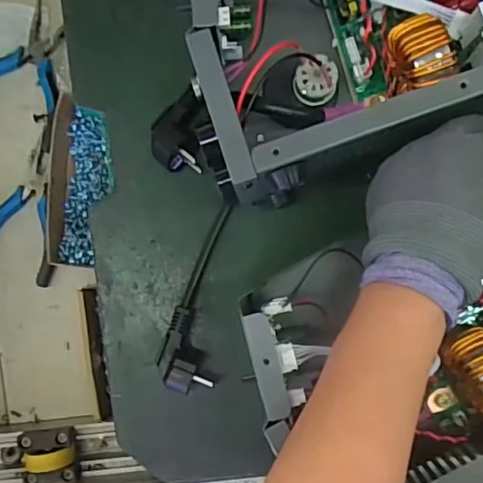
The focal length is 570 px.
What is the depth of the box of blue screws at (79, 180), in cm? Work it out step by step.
Endpoints: (86, 107), (71, 266)
True span: about 16.2 cm
Span in the image = sqrt((86 - 71)^2 + (266 - 107)^2) = 160 px
Depth = focal length * true span / span in the image = 570 * 16.2 / 160 = 57.7 cm
